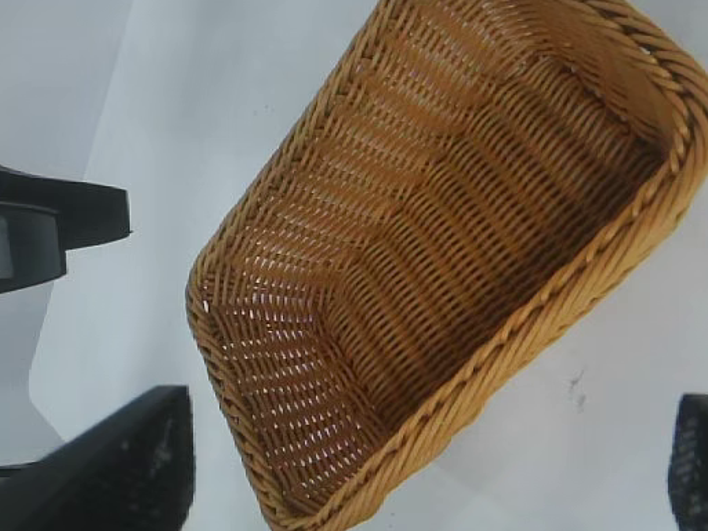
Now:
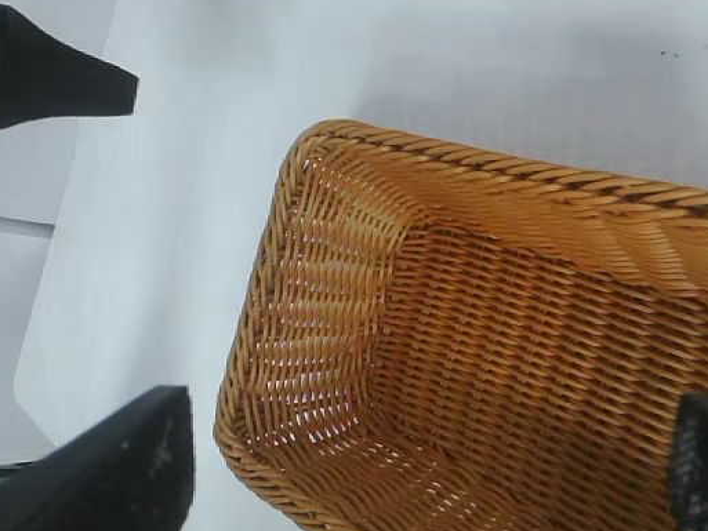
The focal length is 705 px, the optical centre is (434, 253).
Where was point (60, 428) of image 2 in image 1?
[73, 428]
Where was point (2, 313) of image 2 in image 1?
[16, 315]
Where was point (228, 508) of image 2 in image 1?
[239, 509]
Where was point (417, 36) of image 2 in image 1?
hidden
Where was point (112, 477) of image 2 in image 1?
on the gripper
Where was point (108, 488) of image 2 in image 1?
on the gripper
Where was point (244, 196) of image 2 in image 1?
hidden
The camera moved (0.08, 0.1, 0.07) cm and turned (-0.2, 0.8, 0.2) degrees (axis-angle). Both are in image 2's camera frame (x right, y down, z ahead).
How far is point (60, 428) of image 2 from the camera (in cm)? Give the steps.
Same point in image 1: (73, 428)
Lens distortion: small
With the camera's turn undone = (73, 428) rotated by (0.2, -0.8, -0.2) degrees = (61, 428)
Shift in x = 61 - 60 = 1 px, too small to triangulate
Estimated depth ≈ 62.0 cm
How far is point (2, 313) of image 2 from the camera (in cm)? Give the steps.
Same point in image 1: (16, 315)
Lens distortion: small
With the camera's turn undone = (16, 315) rotated by (0.2, -0.8, -0.2) degrees = (3, 315)
Shift in y = 315 - 313 = 2 px, too small to triangulate
Estimated depth ≈ 67.0 cm
